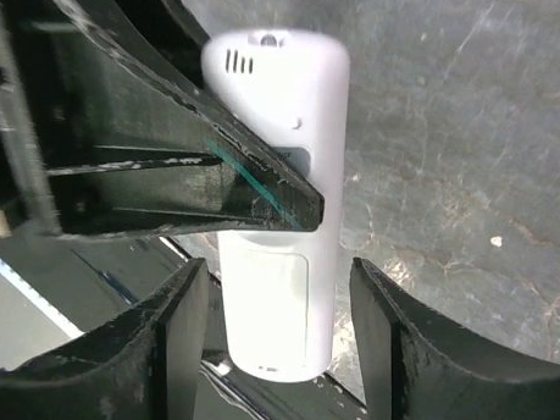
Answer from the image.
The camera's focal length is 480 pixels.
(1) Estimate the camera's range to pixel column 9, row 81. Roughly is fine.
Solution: Roughly 12 cm
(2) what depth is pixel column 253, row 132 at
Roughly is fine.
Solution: Roughly 14 cm
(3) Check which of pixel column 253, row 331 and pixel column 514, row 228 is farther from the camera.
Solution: Pixel column 514, row 228
